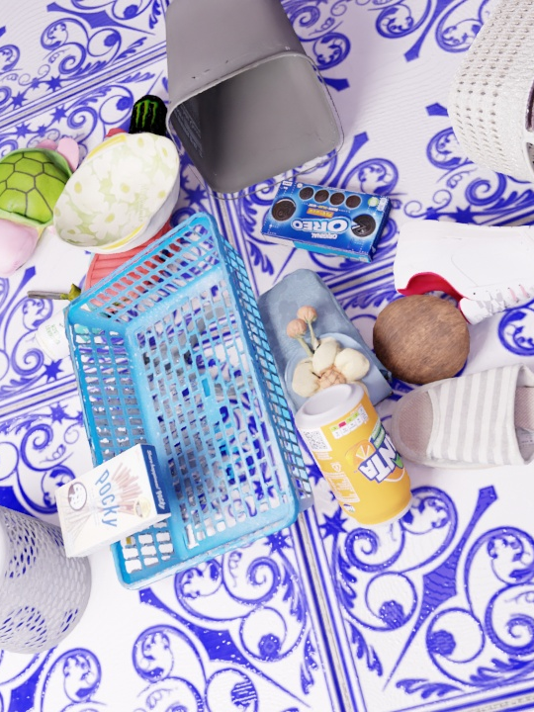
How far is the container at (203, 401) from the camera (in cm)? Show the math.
Edges: (137, 256), (222, 554)
True size ≈ 35.1 cm
Apparent size = √((222 − 137)² + (554 − 256)²) = 310 px
Focal length ≈ 910 px
Depth = focal length × true size / apparent size = 910 × 35.1 / 310 = 103.0 cm
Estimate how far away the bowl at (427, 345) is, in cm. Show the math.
Edges: (372, 338), (470, 338)
True size ≈ 10.9 cm
Apparent size = 470 − 372 = 98 px
Depth = focal length × true size / apparent size = 910 × 10.9 / 98 = 101.2 cm
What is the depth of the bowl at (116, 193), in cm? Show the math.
Edges: (57, 200), (177, 200)
True size ≈ 15.6 cm
Apparent size = 177 − 57 = 120 px
Depth = focal length × true size / apparent size = 910 × 15.6 / 120 = 118.3 cm
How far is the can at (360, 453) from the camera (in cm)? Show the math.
Edges: (321, 389), (391, 520)
True size ≈ 15.5 cm
Apparent size = √((391 − 321)² + (520 − 389)²) = 149 px
Depth = focal length × true size / apparent size = 910 × 15.5 / 149 = 94.7 cm
